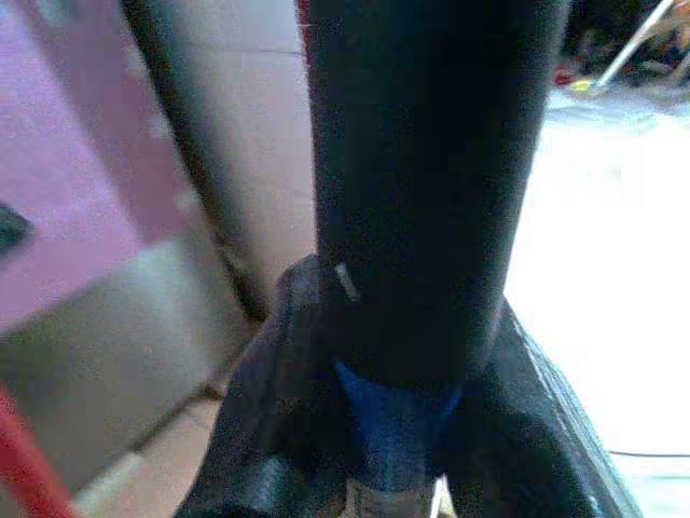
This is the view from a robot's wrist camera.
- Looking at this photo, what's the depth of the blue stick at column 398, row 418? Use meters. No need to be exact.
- 0.06 m
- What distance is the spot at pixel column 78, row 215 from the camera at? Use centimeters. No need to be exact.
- 67 cm
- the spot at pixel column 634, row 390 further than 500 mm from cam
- Yes
